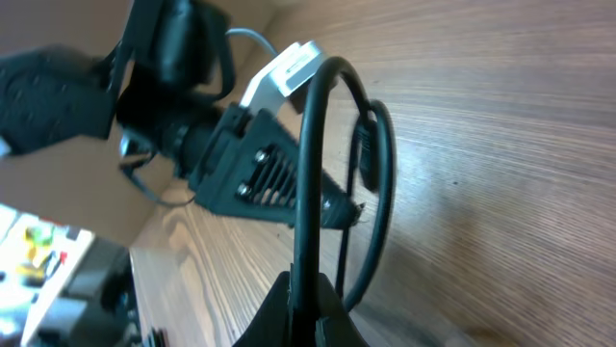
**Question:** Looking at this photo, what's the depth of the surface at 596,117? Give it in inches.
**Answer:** 9.3in.

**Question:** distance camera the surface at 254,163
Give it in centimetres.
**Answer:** 17.8cm.

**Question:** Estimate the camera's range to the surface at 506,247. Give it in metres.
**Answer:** 0.238m.

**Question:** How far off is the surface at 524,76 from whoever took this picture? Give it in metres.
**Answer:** 0.288m.

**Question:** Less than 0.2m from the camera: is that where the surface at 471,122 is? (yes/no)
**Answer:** No.

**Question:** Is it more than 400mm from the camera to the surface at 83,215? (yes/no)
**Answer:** Yes.

